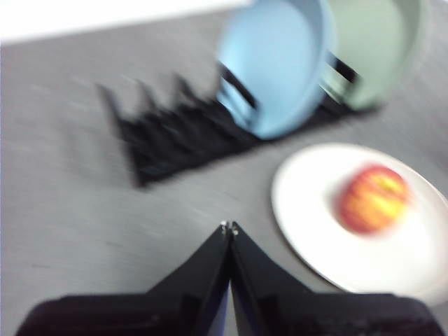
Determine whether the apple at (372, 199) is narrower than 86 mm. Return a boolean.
True
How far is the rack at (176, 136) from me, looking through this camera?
~441 mm.
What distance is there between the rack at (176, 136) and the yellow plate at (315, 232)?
~222 mm.
